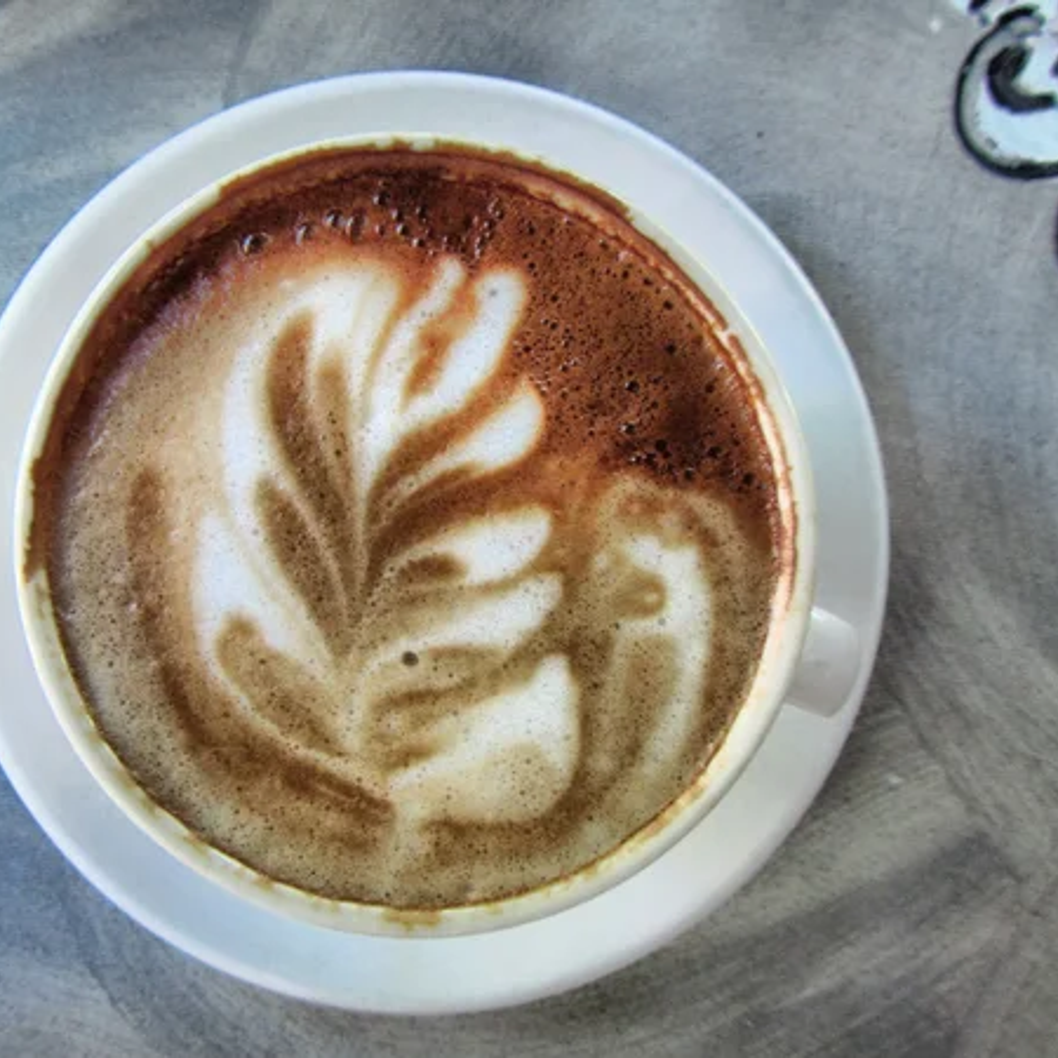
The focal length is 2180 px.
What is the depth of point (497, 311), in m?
0.320
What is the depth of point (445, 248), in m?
0.322
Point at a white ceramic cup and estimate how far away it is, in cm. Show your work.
Position in the image: (779, 675)
Edge pixels: (24, 605), (856, 647)
Apparent size = √((856 - 24)² + (647 - 605)²) = 833 px
Real size ≈ 11.9 cm
Depth = focal length · real size / apparent size = 2180 · 11.9 / 833 = 31.1 cm
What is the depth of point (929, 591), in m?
0.373
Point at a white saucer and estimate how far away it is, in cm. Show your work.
Position in the image: (325, 948)
Edge pixels: (226, 969), (607, 116)
Apparent size = √((607 - 226)² + (969 - 116)²) = 934 px
Real size ≈ 15.0 cm
Depth = focal length · real size / apparent size = 2180 · 15.0 / 934 = 35.0 cm
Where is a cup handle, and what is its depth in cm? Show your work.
Position in the image: (826, 666)
Edge pixels: (817, 713), (835, 617)
Apparent size = √((835 - 817)² + (713 - 617)²) = 98 px
Real size ≈ 1.5 cm
Depth = focal length · real size / apparent size = 2180 · 1.5 / 98 = 33.4 cm
